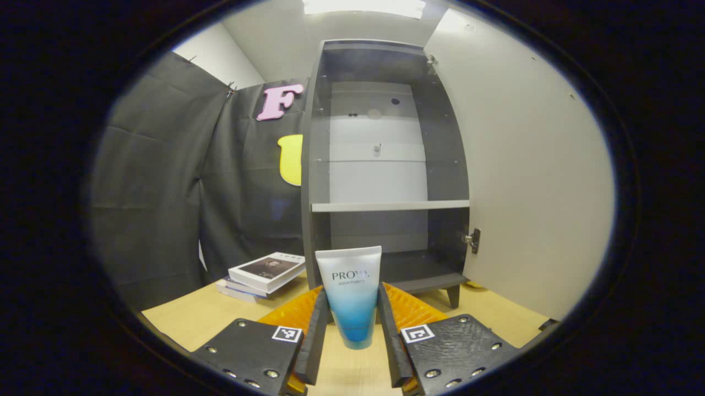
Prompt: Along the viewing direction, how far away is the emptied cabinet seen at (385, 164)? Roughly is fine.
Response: It's roughly 25 inches from the lens.

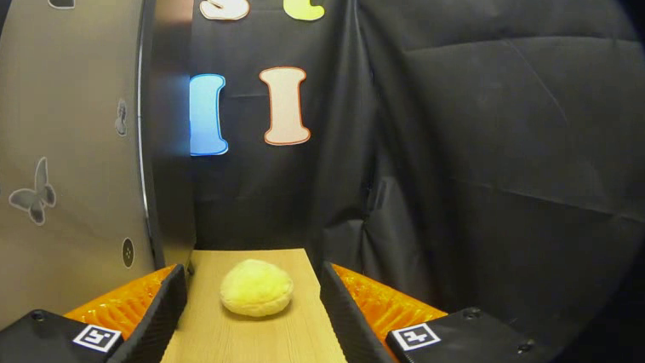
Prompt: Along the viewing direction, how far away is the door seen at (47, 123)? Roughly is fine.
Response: It's roughly 4 inches from the lens.

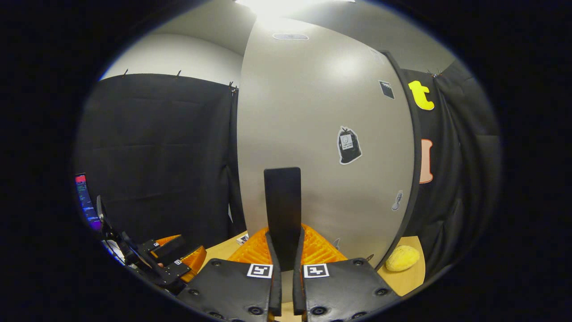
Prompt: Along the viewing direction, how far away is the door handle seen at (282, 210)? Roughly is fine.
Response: It's roughly 4 inches from the lens.

